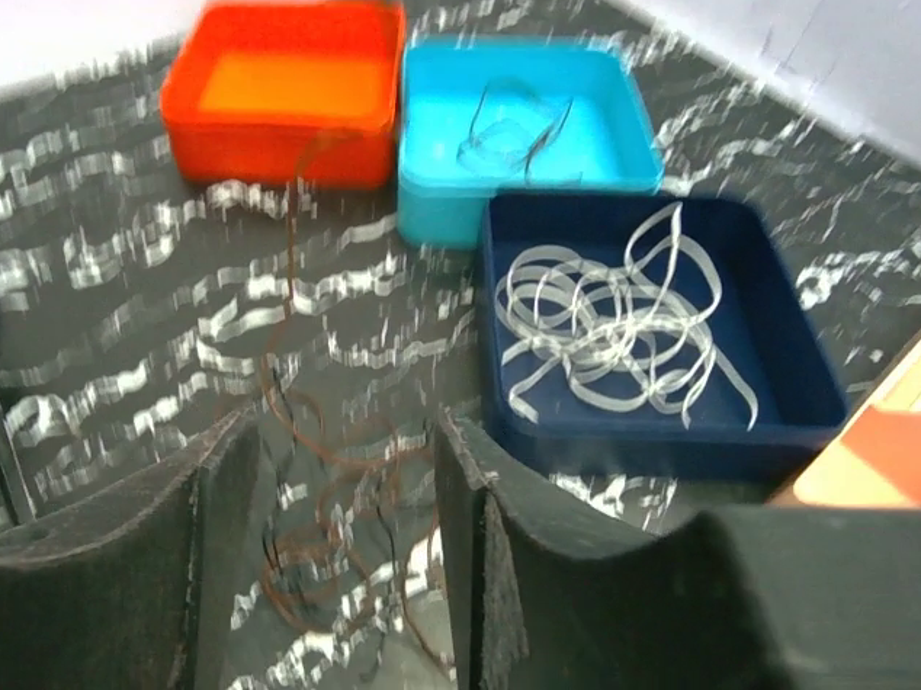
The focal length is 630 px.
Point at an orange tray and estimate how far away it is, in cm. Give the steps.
Position in the image: (286, 66)
Edges: (165, 84), (397, 94)
Apparent span = sqrt((397 - 165)^2 + (94 - 84)^2) = 232 px
Real span: about 20.6 cm
Depth = focal length * real span / apparent span = 630 * 20.6 / 232 = 55.9 cm
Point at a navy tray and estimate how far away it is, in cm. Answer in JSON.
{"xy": [586, 439], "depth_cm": 33.1}
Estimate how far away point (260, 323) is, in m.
0.433
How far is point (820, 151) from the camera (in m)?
0.540
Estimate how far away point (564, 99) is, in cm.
57.0
